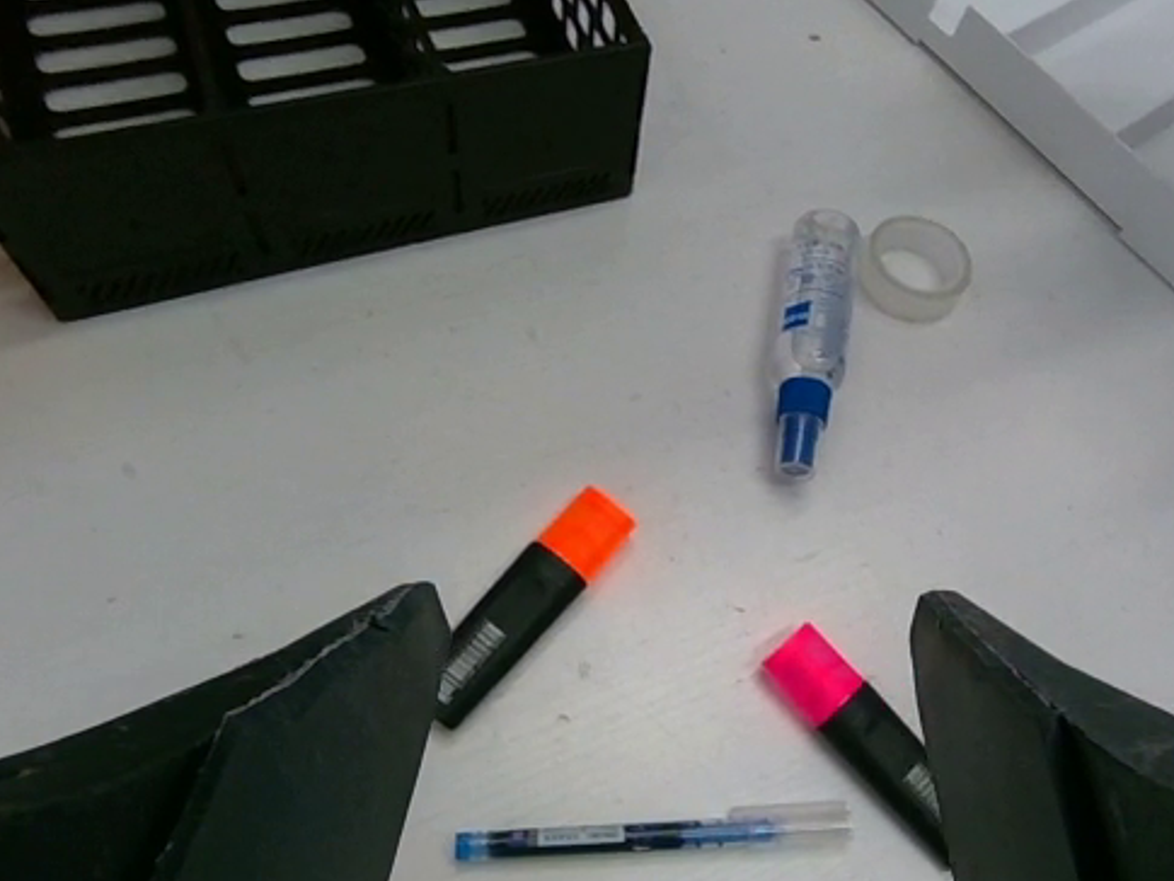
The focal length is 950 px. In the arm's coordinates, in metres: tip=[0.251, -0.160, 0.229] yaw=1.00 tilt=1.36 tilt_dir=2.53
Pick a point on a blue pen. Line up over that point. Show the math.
Blue pen: at (654, 831)
Going straight down, the gripper lands at: (578, 817)
Offset right in the image ≈ 0.027 m
Offset up in the image ≈ -0.004 m
Image right, in the arm's axes = (cos(yaw), sin(yaw)) = (cos(1.00), sin(1.00)) = (0.540, 0.841)
Image up, in the arm's axes = (-sin(yaw), cos(yaw)) = (-0.841, 0.540)
Move = offset right × image right + offset up × image up = 0.027 × (0.540, 0.841) + (-0.004) × (-0.841, 0.540) = (0.018, 0.021) m
Goal = tip + move = (0.251, -0.160) + (0.018, 0.021) = (0.269, -0.139) m
Length of the move = √(0.018² + 0.021²) = 0.028 m
Lined up to begin with (within 0.02 m)? 0.028 ≥ 0.02, so no
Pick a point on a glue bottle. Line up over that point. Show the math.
Glue bottle: at (809, 337)
Going straight down, the gripper lands at: (578, 817)
Offset right in the image ≈ 0.082 m
Offset up in the image ≈ 0.194 m
Image right, in the arm's axes = (cos(yaw), sin(yaw)) = (cos(1.00), sin(1.00)) = (0.540, 0.841)
Image up, in the arm's axes = (-sin(yaw), cos(yaw)) = (-0.841, 0.540)
Move = offset right × image right + offset up × image up = 0.082 × (0.540, 0.841) + 0.194 × (-0.841, 0.540) = (-0.119, 0.174) m
Goal = tip + move = (0.251, -0.160) + (-0.119, 0.174) = (0.132, 0.014) m
Length of the move = √((-0.119)² + 0.174²) = 0.211 m
Lined up to begin with (within 0.02 m)? 0.211 ≥ 0.02, so no
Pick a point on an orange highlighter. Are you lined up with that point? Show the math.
Orange highlighter: at (533, 599)
Going straight down, the gripper lands at: (578, 817)
Offset right in the image ≈ -0.023 m
Offset up in the image ≈ 0.074 m
Image right, in the arm's axes = (cos(yaw), sin(yaw)) = (cos(1.00), sin(1.00)) = (0.540, 0.841)
Image up, in the arm's axes = (-sin(yaw), cos(yaw)) = (-0.841, 0.540)
Move = offset right × image right + offset up × image up = -0.023 × (0.540, 0.841) + 0.074 × (-0.841, 0.540) = (-0.075, 0.021) m
Goal = tip + move = (0.251, -0.160) + (-0.075, 0.021) = (0.176, -0.139) m
Length of the move = √((-0.075)² + 0.021²) = 0.078 m
Lined up (within 0.02 m)? 0.078 ≥ 0.02, so no
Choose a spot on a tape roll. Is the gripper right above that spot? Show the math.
Tape roll: at (916, 267)
Going straight down, the gripper lands at: (578, 817)
Offset right in the image ≈ 0.146 m
Offset up in the image ≈ 0.263 m
Image right, in the arm's axes = (cos(yaw), sin(yaw)) = (cos(1.00), sin(1.00)) = (0.540, 0.841)
Image up, in the arm's axes = (-sin(yaw), cos(yaw)) = (-0.841, 0.540)
Move = offset right × image right + offset up × image up = 0.146 × (0.540, 0.841) + 0.263 × (-0.841, 0.540) = (-0.142, 0.265) m
Goal = tip + move = (0.251, -0.160) + (-0.142, 0.265) = (0.109, 0.105) m
Length of the move = √((-0.142)² + 0.265²) = 0.301 m
Lined up (within 0.02 m)? 0.301 ≥ 0.02, so no
